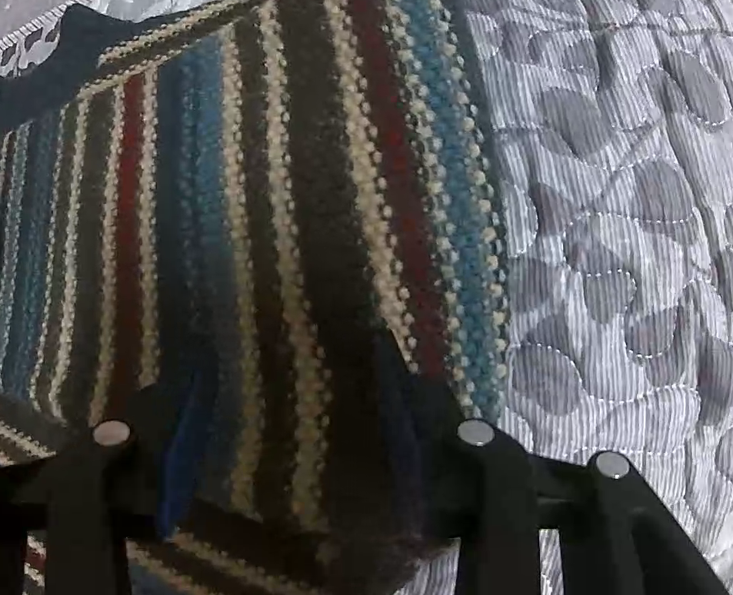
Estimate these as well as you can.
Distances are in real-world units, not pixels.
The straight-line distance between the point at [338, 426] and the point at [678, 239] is eleven centimetres.
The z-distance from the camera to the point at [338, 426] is twelve centimetres.
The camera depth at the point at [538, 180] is thirteen centimetres.
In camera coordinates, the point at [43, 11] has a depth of twenty-five centimetres.
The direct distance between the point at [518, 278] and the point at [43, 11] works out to thirty-eight centimetres.
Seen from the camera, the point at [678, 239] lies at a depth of eleven centimetres.
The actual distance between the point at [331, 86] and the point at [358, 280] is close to five centimetres.
